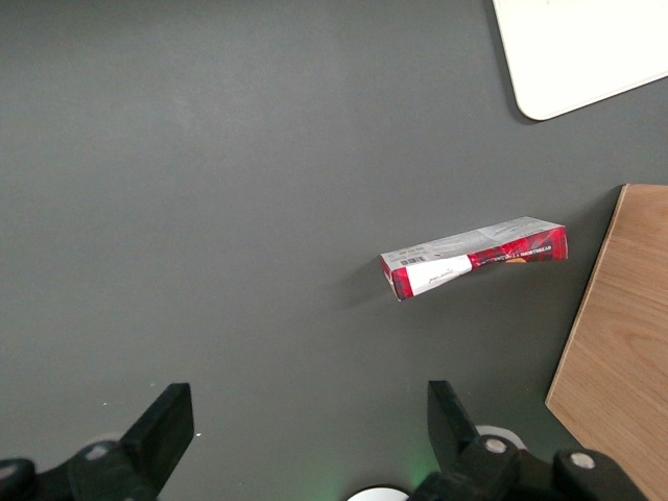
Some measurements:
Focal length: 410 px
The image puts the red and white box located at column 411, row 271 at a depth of 469 mm.
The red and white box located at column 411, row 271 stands 106 mm high.
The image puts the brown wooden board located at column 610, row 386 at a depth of 497 mm.
